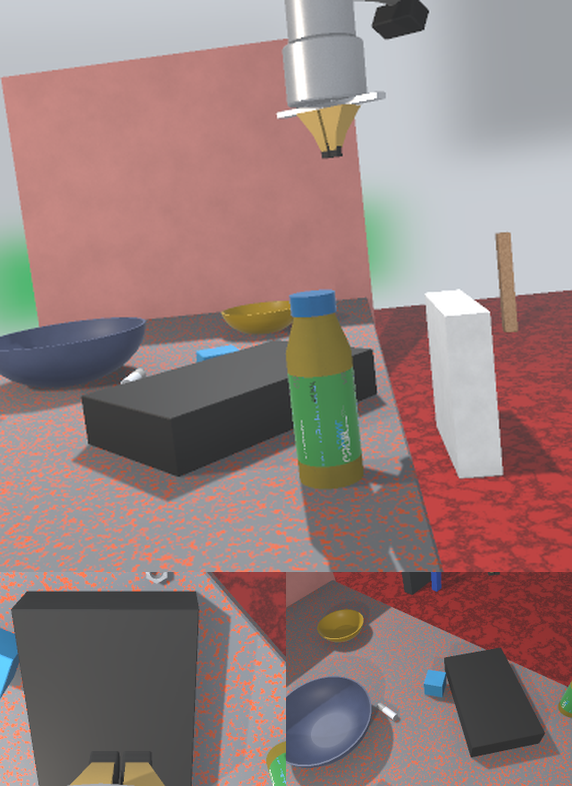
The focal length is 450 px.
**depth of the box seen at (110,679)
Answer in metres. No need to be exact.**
~0.35 meters

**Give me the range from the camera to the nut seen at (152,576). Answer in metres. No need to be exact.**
~0.35 meters

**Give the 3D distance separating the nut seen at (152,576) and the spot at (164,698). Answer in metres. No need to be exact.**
~0.09 meters

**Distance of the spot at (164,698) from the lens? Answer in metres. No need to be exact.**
~0.36 meters

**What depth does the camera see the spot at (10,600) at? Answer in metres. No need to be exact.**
~0.37 meters

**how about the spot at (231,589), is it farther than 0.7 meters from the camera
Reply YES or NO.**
YES

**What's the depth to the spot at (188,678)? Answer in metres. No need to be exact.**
~0.35 meters

